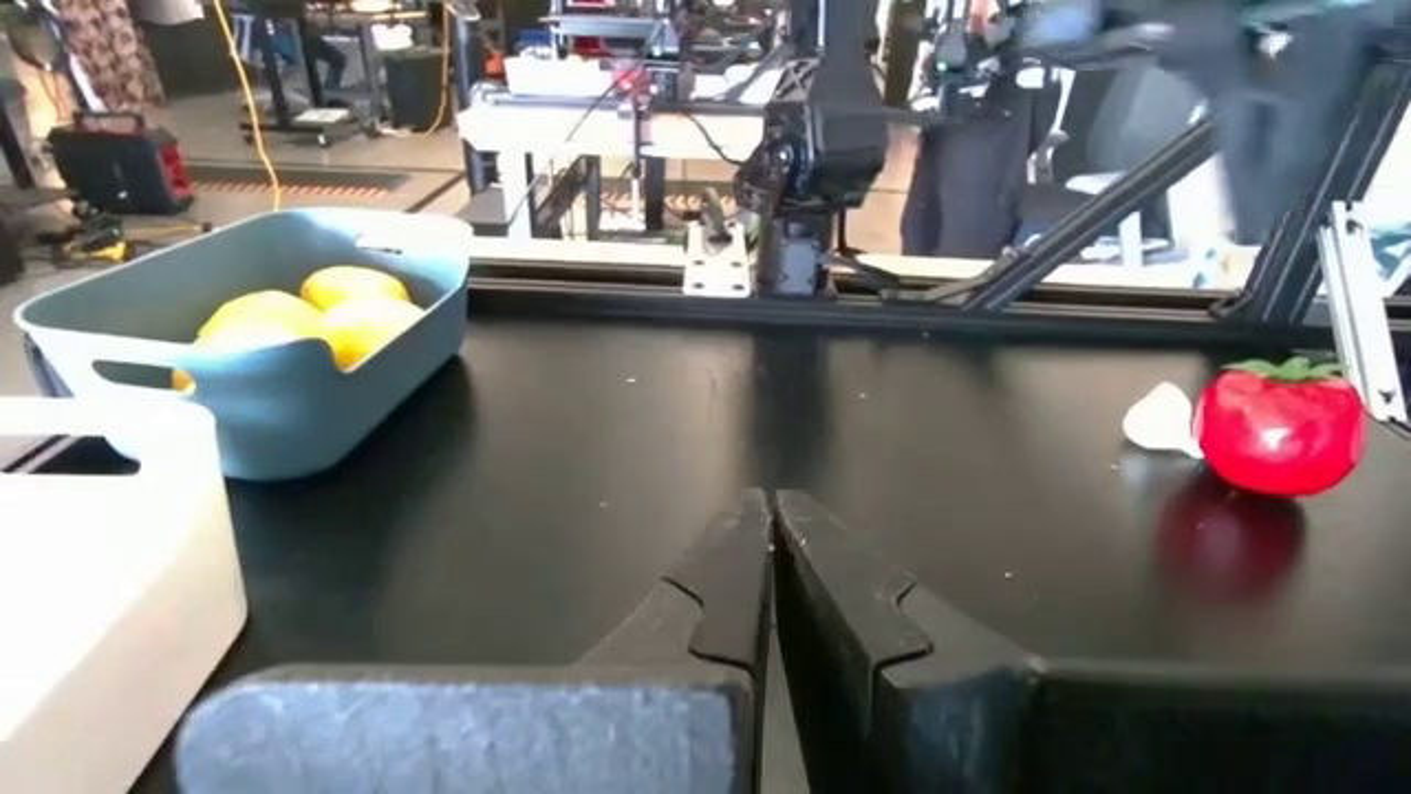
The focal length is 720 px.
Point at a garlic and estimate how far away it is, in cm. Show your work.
Position in the image: (1165, 415)
Edges: (1162, 382), (1162, 451)
Size in the image = 451 − 382 = 69 px
True size ≈ 3.8 cm
Distance = focal length × true size / size in the image = 720 × 3.8 / 69 = 39.7 cm
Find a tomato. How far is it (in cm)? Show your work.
Position in the image: (1277, 424)
Edges: (1274, 495), (1285, 381)
Size in the image = √((1285 − 1274)² + (495 − 381)²) = 115 px
True size ≈ 5.6 cm
Distance = focal length × true size / size in the image = 720 × 5.6 / 115 = 35.1 cm
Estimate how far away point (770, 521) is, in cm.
9.1
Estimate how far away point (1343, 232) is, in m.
0.473
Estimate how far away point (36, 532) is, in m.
0.251
